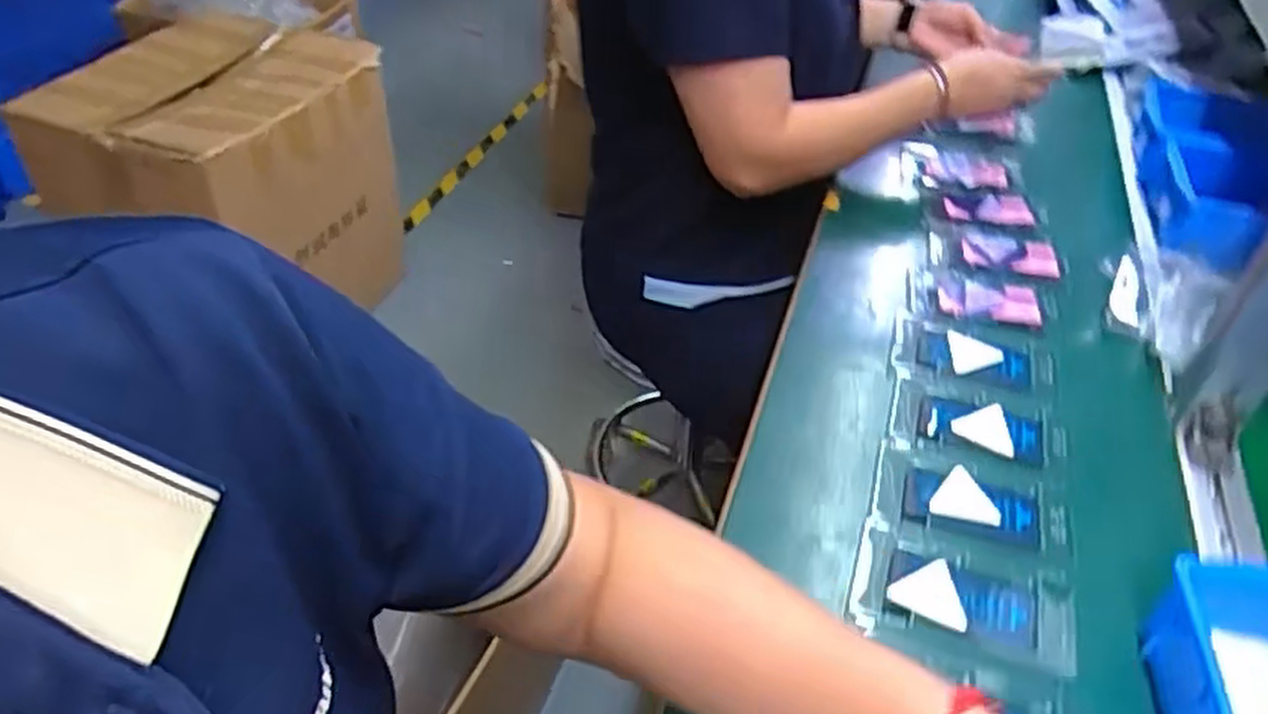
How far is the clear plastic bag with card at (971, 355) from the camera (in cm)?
67.4
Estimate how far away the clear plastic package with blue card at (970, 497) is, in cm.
56.4
